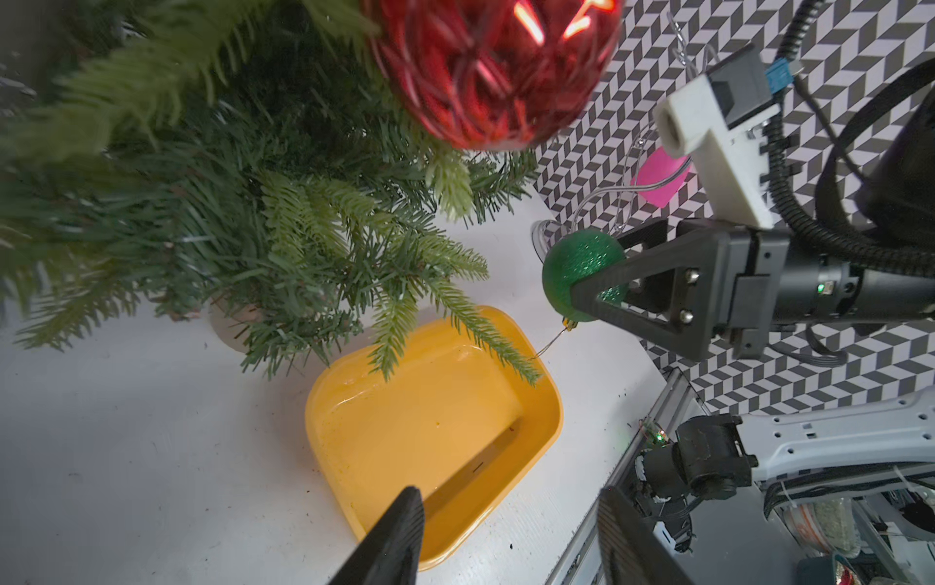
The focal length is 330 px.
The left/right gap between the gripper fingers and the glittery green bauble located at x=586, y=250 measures 0.060 m right.
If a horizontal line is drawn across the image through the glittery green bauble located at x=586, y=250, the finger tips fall below it.
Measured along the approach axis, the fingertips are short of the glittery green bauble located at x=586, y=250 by 0.128 m.
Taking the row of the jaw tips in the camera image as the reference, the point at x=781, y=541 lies below it.
